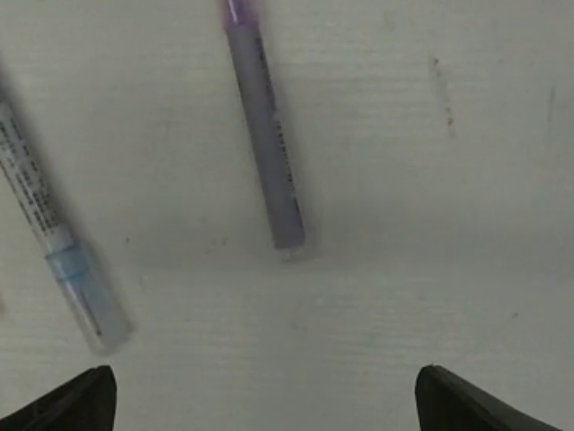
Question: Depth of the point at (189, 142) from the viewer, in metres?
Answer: 0.22 m

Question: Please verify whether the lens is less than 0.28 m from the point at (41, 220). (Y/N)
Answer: Y

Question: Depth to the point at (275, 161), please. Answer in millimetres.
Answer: 218 mm

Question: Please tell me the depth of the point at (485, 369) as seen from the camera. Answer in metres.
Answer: 0.24 m

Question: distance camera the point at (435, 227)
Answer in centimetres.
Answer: 23 cm

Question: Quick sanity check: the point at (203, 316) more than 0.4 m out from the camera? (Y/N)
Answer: N

